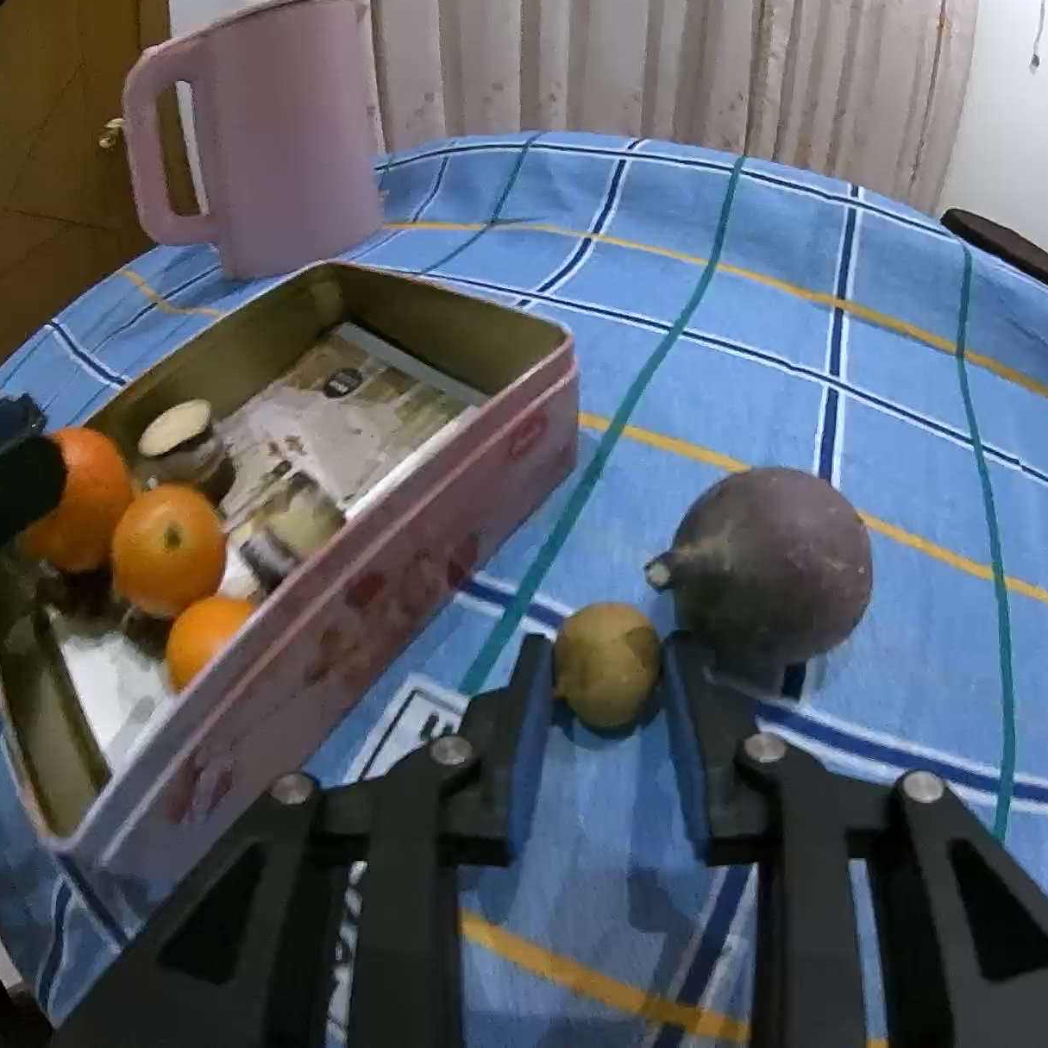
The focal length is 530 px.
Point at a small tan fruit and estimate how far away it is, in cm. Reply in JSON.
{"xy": [606, 671], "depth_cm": 11.1}
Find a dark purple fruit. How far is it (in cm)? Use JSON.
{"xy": [769, 569], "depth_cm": 10.5}
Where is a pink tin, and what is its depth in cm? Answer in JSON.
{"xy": [412, 549], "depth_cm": 11.9}
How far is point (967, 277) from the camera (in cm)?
23.4
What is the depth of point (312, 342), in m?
0.216
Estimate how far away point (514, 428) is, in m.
0.135
